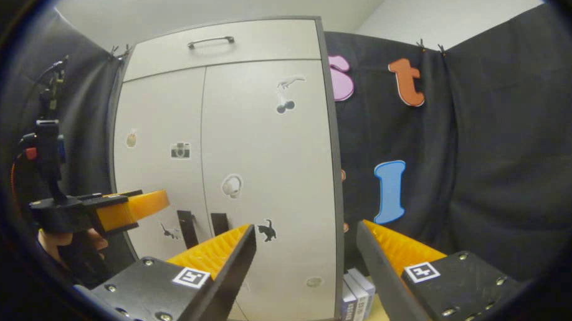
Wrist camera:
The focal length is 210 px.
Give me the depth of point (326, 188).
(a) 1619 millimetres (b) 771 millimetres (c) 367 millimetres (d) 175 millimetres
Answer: c
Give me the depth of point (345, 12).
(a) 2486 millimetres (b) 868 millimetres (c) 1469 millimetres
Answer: c
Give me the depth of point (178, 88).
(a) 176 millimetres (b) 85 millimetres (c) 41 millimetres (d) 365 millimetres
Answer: d
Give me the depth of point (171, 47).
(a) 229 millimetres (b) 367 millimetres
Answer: b
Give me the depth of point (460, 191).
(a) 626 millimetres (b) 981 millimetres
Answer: a
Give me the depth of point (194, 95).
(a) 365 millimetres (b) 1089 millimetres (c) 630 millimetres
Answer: a
